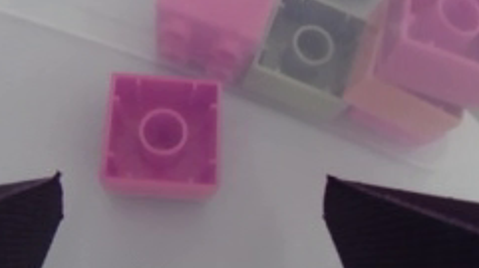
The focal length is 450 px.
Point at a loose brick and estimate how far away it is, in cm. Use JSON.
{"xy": [161, 134], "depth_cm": 12.8}
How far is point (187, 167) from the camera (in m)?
0.125
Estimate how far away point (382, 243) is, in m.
0.076
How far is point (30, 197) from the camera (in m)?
0.082
